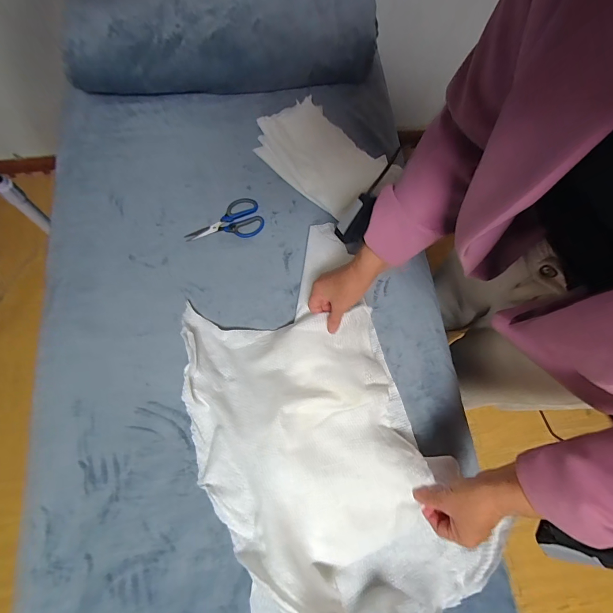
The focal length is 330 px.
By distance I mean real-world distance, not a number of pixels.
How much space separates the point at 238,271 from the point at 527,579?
1268 millimetres

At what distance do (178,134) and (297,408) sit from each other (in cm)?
56.9

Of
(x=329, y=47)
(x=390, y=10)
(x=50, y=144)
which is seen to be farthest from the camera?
(x=50, y=144)

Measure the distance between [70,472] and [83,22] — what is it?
720mm

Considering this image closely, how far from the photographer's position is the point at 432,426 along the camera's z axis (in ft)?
1.788

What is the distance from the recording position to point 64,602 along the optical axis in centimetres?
43.5

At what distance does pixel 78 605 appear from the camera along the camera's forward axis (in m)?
0.436

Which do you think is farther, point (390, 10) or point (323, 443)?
point (390, 10)

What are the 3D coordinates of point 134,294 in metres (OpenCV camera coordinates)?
(-0.295, -0.020, 0.561)

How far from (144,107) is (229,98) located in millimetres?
168

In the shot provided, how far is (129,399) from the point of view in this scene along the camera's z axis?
1.714 feet

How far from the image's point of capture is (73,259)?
1.847 feet

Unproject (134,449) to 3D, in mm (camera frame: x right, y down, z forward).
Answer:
(-264, 219, 501)

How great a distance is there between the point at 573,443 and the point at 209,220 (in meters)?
0.611

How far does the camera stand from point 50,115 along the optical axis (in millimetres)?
1060

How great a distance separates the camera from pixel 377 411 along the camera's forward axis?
0.540 metres

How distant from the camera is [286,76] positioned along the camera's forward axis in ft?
2.197

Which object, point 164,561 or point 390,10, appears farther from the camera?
point 390,10

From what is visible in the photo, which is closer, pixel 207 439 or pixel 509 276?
pixel 509 276

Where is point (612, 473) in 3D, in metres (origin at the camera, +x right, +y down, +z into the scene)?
(0.275, 0.150, 0.303)

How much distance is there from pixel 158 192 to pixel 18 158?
3.275 ft

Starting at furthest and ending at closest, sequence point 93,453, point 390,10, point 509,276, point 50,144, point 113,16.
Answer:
1. point 50,144
2. point 390,10
3. point 113,16
4. point 93,453
5. point 509,276

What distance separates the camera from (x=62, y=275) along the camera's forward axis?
0.554 meters
